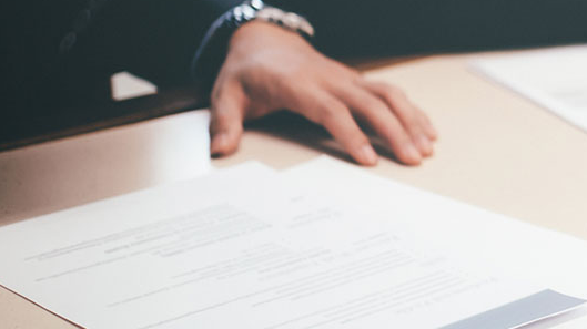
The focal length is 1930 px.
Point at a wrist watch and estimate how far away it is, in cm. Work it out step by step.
Pixel: (233, 22)
Edge pixels: (194, 58), (297, 13)
Span in the image = √((297 − 194)² + (58 − 13)²) = 112 px
Actual span ≈ 7.1 cm
Distance from the camera = focal length × actual span / span in the image = 1930 × 7.1 / 112 = 122.3 cm
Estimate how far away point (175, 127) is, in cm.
115.7
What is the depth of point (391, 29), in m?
1.292
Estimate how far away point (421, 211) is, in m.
1.035
